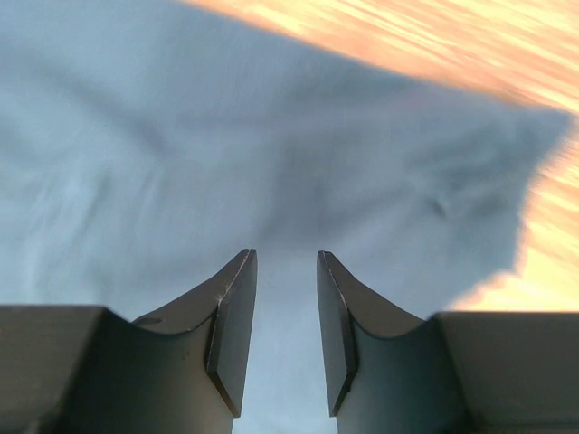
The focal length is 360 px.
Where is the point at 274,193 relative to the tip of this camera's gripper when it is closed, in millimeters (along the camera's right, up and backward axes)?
(-6, 30, -41)

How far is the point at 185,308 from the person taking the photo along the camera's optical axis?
3.30 inches

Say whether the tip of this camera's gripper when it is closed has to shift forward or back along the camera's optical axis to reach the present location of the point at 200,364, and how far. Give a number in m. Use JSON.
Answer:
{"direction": "back", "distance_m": 0.086}

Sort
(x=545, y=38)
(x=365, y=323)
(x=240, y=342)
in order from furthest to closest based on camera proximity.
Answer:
(x=545, y=38)
(x=240, y=342)
(x=365, y=323)

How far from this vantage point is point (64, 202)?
192 millimetres

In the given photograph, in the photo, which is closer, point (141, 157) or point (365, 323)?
point (365, 323)

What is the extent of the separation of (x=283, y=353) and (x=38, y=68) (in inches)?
7.96

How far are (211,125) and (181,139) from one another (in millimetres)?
18

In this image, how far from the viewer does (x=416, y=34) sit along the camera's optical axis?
0.563 ft

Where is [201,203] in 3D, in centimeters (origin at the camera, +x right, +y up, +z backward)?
(-4.8, 0.7, -19.2)

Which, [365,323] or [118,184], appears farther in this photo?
[118,184]

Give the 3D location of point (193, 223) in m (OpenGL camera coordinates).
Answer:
(-0.054, -0.004, -0.194)

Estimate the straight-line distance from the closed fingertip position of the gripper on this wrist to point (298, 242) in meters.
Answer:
0.047

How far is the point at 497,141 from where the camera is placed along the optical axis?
0.182m

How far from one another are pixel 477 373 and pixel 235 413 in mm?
88

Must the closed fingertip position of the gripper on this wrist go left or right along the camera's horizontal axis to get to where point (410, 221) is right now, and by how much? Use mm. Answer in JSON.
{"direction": "right", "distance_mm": 68}

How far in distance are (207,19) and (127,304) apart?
0.528 ft

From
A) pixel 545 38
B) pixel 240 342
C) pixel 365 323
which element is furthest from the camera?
pixel 545 38

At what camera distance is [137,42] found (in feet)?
0.570

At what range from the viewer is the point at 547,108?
7.03 inches

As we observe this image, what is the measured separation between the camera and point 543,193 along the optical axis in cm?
18.8

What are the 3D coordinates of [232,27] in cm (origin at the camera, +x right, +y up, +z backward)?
(-2.8, 9.2, -17.2)

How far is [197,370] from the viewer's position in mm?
61

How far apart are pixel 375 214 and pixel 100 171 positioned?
150 millimetres

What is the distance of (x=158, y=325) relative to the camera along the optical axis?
71 mm

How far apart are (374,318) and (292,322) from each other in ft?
0.445

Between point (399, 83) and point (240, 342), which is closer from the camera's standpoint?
point (240, 342)
